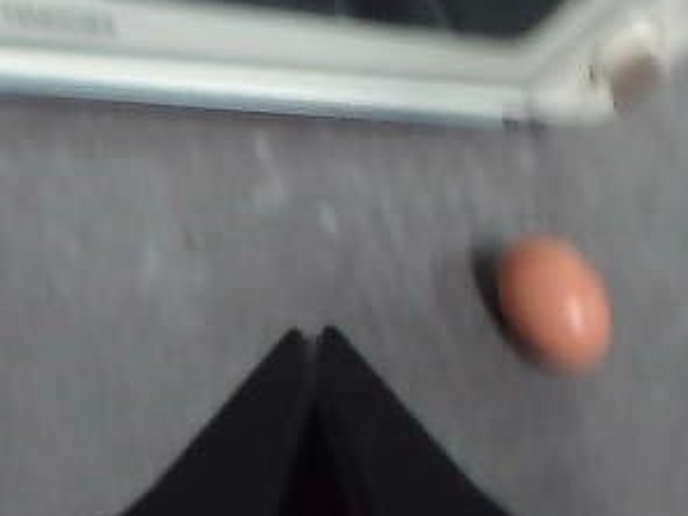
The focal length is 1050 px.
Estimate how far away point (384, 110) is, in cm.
49.5
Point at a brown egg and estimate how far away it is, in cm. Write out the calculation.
Location: (554, 298)
Edges: (555, 240), (555, 363)
Size in pixels = 363 - 240 = 123 px
Actual size ≈ 5.6 cm
Depth = focal length * actual size / size in pixels = 1050 * 5.6 / 123 = 47.8 cm
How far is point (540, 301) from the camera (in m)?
0.463
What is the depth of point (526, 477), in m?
0.429
